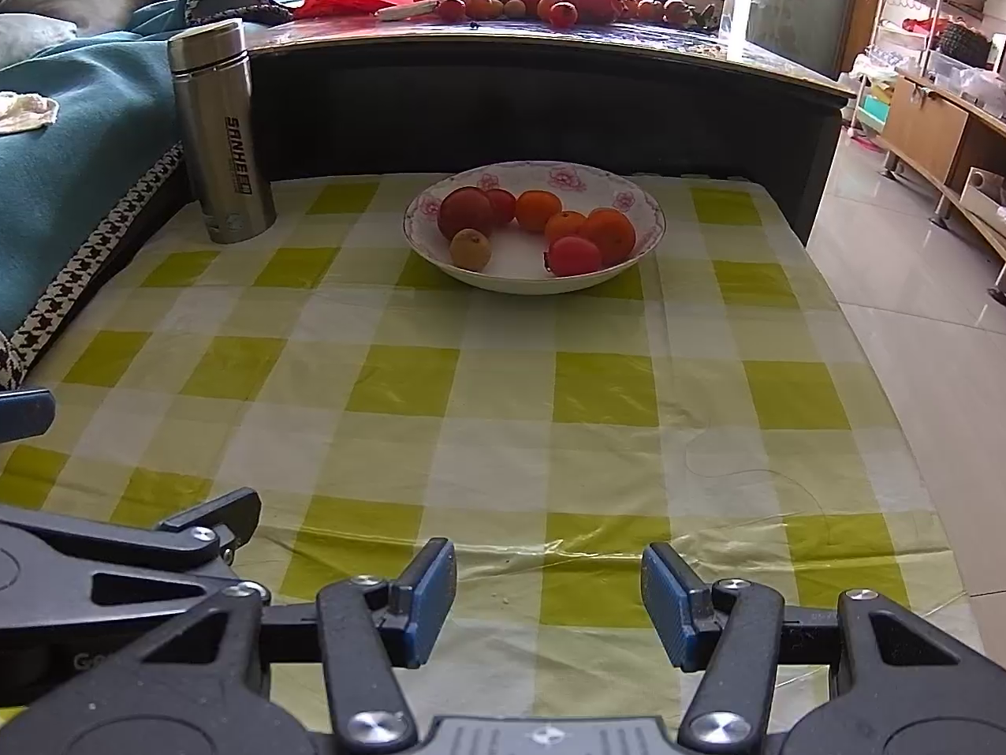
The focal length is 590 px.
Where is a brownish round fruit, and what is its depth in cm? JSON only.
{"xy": [464, 209], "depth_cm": 38.9}
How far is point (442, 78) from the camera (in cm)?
44.2
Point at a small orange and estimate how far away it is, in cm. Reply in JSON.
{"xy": [534, 205], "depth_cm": 41.0}
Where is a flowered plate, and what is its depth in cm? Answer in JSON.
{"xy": [601, 191], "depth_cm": 44.2}
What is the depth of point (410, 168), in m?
0.511
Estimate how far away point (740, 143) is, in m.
0.483
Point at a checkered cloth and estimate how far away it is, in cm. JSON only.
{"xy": [701, 401], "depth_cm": 31.5}
